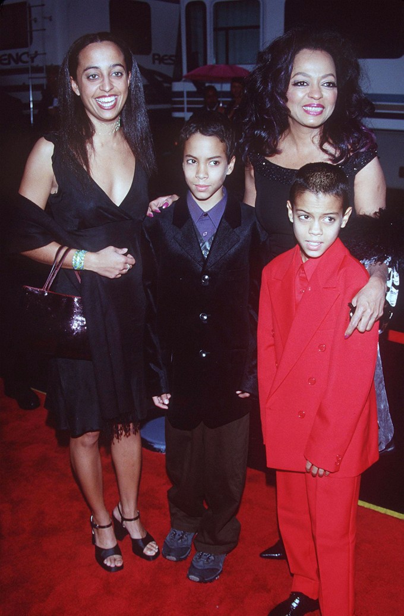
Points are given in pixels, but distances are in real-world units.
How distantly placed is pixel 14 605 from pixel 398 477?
1.77 meters

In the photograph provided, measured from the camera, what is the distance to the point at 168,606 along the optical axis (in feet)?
6.83

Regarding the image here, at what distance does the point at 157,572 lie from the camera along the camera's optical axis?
88.7 inches

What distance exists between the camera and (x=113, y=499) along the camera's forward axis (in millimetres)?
2672

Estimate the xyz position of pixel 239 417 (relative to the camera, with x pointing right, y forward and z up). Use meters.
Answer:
(0.14, 2.09, -0.42)

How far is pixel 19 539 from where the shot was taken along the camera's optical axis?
2.42 m

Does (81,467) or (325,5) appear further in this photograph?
(325,5)

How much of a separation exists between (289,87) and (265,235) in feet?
1.74

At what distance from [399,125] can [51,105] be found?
5.02m

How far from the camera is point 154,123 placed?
9.93 m

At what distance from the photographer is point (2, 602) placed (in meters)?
2.10

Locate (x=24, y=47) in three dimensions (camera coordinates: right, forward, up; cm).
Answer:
(-301, 912, 439)

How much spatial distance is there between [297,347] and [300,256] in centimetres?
30

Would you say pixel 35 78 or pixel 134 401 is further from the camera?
pixel 35 78

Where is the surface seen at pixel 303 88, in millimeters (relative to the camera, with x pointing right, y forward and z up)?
(356, 1885, 767)

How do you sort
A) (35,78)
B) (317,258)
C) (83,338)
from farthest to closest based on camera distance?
(35,78)
(83,338)
(317,258)

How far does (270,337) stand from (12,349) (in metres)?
1.23

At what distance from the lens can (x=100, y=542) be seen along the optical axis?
231cm

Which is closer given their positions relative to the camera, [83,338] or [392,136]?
[83,338]

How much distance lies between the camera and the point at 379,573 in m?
2.20

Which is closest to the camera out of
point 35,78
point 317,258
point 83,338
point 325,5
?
point 317,258

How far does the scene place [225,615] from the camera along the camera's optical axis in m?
2.04

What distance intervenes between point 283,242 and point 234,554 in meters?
1.36
